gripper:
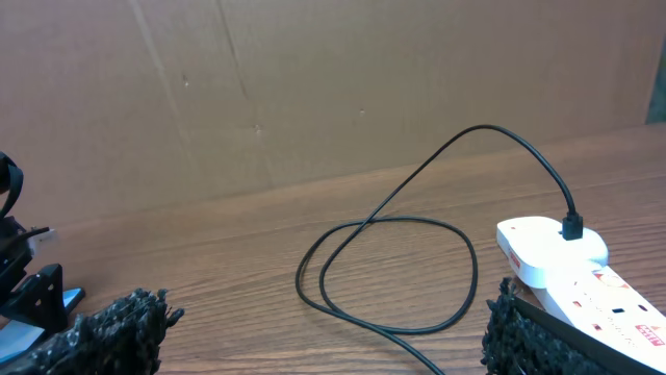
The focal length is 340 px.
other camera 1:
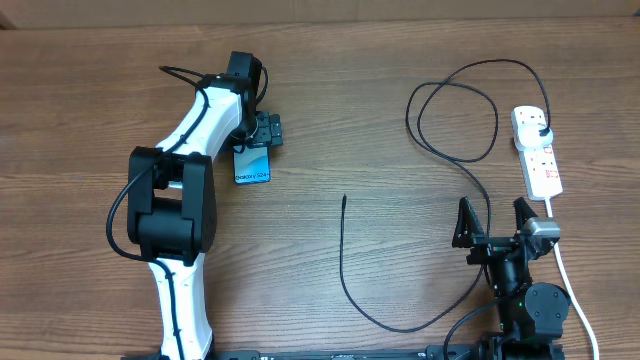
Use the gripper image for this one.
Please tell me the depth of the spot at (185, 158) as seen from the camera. about 64.9 cm
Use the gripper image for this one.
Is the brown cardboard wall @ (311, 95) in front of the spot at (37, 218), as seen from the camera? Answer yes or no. yes
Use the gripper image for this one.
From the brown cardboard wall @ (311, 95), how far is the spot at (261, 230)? about 24.7 cm
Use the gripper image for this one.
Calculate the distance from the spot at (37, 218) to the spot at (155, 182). about 30.4 cm
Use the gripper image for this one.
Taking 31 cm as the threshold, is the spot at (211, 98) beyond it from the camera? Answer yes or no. yes
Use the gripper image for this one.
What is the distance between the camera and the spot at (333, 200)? about 56.5 cm
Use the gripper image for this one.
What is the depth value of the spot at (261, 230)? about 52.5 cm
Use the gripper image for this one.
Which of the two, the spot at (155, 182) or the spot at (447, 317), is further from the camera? the spot at (155, 182)
